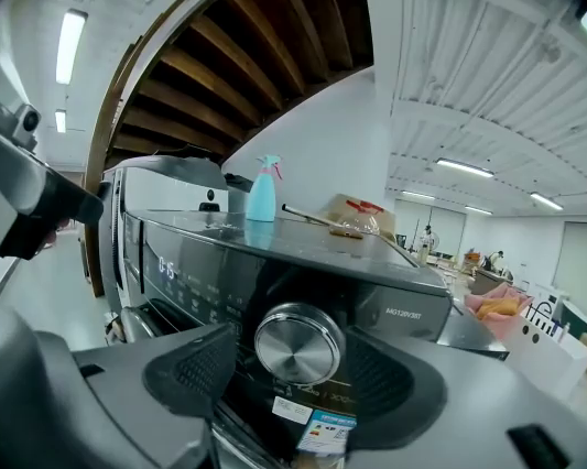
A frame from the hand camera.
Which is nearer in depth, the dial @ [299, 344] or the surface at [281, 195]? Tell me briefly.
=> the dial @ [299, 344]
What depth would a depth sensor at the camera report for the surface at [226, 141]? Tell me briefly.
=> About 174.7 centimetres from the camera.
How far off is the surface at [316, 159] from whoever took this picture? Tell me briefly.
=> I'd estimate 157.6 centimetres.
How far does the surface at [272, 314] lie from the point of view of this shot? Tell me briefly.
=> Estimated at 9.5 centimetres.
Under 10 centimetres from the camera, the surface at [161, 285]? Answer yes or no.
=> No.
Give me the depth of the surface at [359, 144]. Tell me briefly.
=> It's 147.3 centimetres away.
Does the surface at [265, 361] sit beyond the 5 centimetres mark from the camera? Answer yes or no.
=> Yes.
